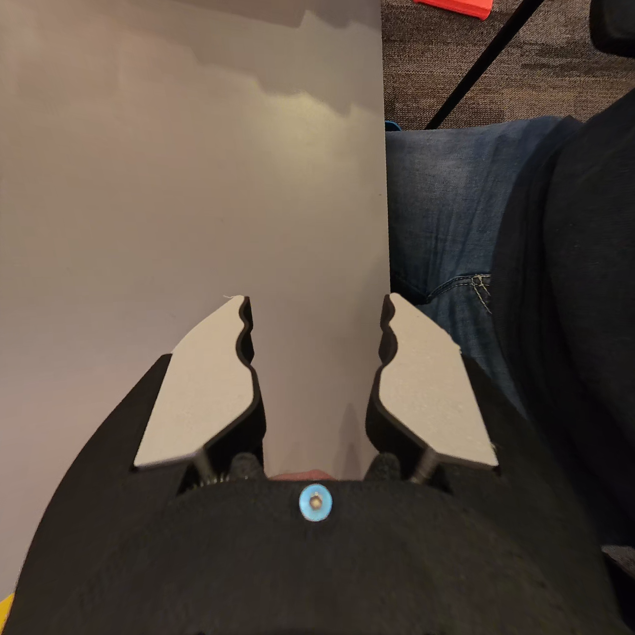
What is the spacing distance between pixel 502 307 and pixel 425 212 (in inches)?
5.14

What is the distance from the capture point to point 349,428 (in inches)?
9.35

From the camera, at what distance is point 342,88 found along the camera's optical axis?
0.25 metres

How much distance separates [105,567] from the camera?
4.2 centimetres

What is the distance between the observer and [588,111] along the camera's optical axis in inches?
40.41

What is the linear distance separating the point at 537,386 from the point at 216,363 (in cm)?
26.6

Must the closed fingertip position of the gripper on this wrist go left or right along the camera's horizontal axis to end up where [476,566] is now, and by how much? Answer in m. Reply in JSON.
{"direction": "right", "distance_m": 0.025}

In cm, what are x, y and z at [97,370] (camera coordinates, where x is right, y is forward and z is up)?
(-18.6, 22.5, -4.5)

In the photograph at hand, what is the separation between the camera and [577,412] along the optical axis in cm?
20.4

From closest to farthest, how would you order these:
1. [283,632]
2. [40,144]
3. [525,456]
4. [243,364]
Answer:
[283,632] < [525,456] < [243,364] < [40,144]

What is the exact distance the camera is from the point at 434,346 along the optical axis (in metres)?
0.09

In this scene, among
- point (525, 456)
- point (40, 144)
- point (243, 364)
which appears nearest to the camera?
point (525, 456)

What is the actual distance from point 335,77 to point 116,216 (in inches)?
9.21

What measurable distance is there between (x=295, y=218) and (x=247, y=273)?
2.58 inches

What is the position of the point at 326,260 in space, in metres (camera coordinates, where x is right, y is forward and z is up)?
(0.009, 0.241, 0.052)

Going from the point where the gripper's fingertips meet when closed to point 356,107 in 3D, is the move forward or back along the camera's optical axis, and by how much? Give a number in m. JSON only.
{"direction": "forward", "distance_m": 0.104}

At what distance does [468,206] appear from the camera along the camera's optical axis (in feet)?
0.93

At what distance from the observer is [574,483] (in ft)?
0.72

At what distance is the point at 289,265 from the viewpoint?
23.9 centimetres

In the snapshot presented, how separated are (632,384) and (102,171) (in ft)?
1.38

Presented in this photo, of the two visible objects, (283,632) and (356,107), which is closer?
(283,632)

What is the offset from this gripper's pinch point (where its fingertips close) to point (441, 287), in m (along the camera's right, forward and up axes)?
(0.139, 0.156, 0.024)

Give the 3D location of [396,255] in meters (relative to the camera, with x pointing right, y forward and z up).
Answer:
(0.095, 0.322, 0.075)

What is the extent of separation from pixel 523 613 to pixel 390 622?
0.062ft

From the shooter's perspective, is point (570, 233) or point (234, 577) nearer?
point (234, 577)

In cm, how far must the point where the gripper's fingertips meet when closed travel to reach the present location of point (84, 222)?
22.9
